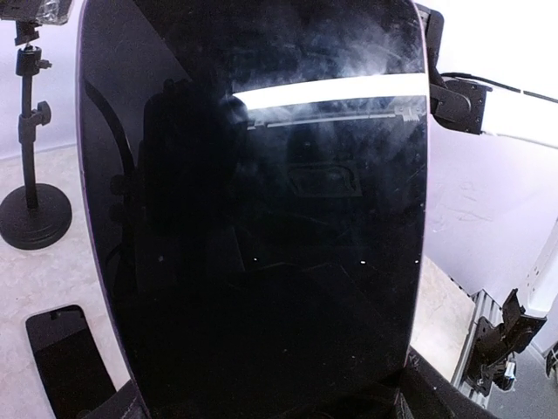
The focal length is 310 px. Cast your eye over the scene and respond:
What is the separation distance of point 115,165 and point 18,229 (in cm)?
37.9

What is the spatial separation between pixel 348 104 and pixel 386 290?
0.04 meters

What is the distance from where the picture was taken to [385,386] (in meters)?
0.07

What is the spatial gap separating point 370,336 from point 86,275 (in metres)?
0.35

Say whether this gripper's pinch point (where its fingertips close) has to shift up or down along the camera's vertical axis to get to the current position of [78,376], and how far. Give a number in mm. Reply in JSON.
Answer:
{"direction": "down", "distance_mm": 107}

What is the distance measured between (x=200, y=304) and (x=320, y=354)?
1.15 inches

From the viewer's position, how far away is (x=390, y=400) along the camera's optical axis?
73mm

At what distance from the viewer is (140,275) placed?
0.173ft

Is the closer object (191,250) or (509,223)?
(191,250)

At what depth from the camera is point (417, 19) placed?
53 mm

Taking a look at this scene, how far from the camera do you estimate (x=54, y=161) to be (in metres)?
0.41

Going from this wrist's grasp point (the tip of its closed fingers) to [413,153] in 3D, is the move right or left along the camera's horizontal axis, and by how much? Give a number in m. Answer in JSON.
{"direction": "right", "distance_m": 0.026}

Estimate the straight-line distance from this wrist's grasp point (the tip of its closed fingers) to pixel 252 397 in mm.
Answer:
33

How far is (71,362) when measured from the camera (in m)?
0.22

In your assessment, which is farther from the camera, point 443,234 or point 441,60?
point 443,234

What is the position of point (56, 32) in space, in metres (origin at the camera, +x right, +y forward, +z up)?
(-0.338, 0.324, 0.268)

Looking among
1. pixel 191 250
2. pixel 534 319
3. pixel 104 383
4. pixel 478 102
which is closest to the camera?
pixel 191 250

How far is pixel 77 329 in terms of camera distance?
0.25 metres

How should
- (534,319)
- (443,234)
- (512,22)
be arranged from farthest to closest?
(443,234), (512,22), (534,319)

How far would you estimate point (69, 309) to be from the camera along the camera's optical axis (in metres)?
0.26

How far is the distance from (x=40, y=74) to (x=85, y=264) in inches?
12.33

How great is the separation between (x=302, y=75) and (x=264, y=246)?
0.104 ft

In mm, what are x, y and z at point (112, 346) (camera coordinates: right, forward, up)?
(-172, 265, -140)

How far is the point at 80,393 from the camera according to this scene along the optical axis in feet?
0.68

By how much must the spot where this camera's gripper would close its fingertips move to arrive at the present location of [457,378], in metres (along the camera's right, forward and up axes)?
(0.293, 0.305, -0.228)

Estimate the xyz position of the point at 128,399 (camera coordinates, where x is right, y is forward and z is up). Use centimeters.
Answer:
(-3.8, 6.2, -4.8)

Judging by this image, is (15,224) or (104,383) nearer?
(104,383)
